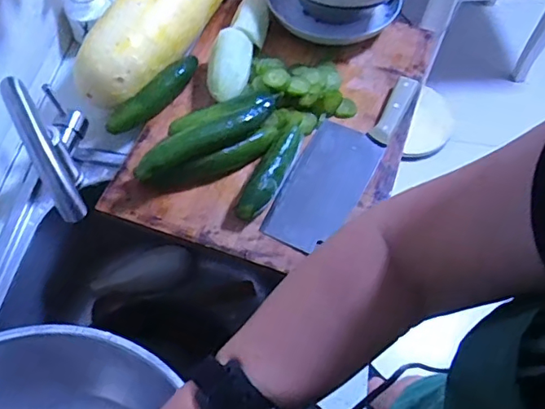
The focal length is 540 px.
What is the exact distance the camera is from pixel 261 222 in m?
0.626

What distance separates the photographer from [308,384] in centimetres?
35.5

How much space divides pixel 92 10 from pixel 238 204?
380 mm

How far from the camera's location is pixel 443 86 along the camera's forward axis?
1759 millimetres

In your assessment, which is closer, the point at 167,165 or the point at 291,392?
the point at 291,392

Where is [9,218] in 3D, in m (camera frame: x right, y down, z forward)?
(-0.325, 0.018, 0.656)

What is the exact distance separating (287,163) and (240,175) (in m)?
0.063

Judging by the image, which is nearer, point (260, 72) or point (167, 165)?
point (167, 165)

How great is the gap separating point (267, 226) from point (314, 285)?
26.3cm

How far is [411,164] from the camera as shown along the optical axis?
165.2 centimetres

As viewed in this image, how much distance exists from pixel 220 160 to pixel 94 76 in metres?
0.186

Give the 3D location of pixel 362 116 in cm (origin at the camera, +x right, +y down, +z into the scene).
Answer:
(11.8, -11.6, 71.3)

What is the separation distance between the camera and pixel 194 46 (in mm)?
775

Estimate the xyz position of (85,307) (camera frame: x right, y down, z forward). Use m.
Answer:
(-0.278, 0.154, 0.795)

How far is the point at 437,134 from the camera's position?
174.3cm

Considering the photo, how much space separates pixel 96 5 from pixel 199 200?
1.128 feet

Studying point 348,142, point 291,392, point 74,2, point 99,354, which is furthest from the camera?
point 74,2

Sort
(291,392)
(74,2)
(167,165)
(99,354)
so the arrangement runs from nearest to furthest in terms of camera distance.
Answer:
(291,392), (99,354), (167,165), (74,2)

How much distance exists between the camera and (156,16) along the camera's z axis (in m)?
0.690

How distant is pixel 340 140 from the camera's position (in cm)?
67.4

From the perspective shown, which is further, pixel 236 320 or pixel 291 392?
pixel 236 320

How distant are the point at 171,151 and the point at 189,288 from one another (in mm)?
274

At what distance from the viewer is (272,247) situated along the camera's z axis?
0.610m
